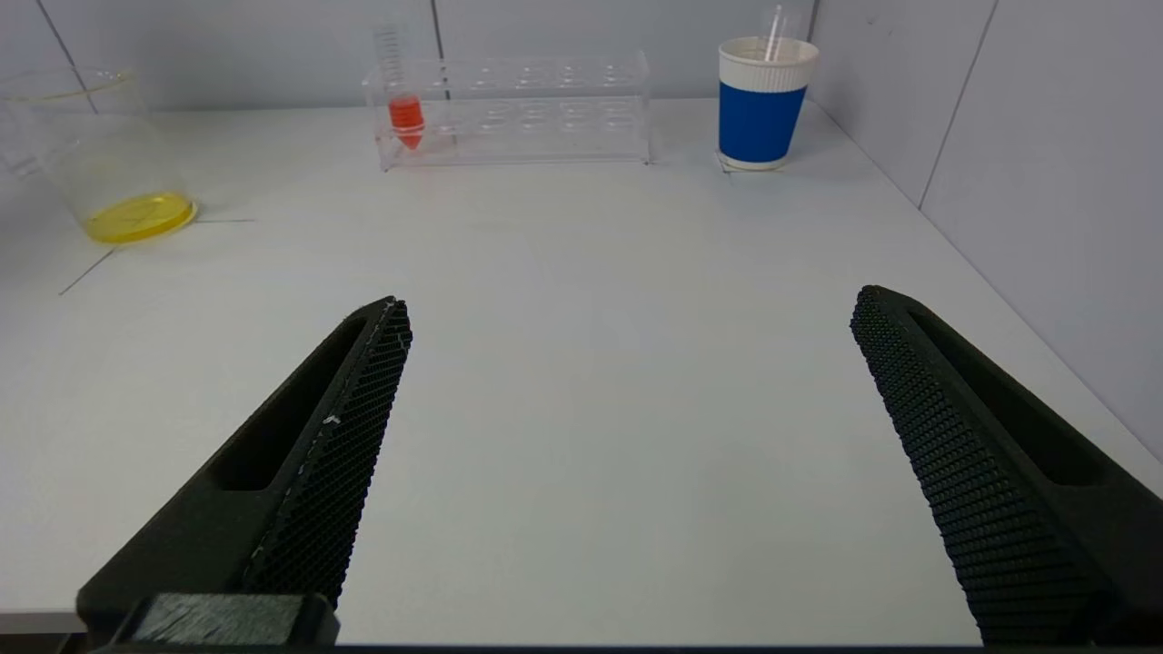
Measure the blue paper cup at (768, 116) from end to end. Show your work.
True size ~ 8.8 cm
Endpoints: (768, 169), (769, 61)
Size in pixels = sqrt((769 - 768)**2 + (169 - 61)**2) = 108 px
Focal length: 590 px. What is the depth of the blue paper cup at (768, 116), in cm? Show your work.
Depth = focal length * true size / size in pixels = 590 * 8.8 / 108 = 48.1 cm
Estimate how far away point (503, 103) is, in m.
0.635
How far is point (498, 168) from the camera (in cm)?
51.9
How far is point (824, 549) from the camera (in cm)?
23.2
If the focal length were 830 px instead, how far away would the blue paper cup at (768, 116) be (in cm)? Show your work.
Depth = focal length * true size / size in pixels = 830 * 8.8 / 108 = 67.6 cm
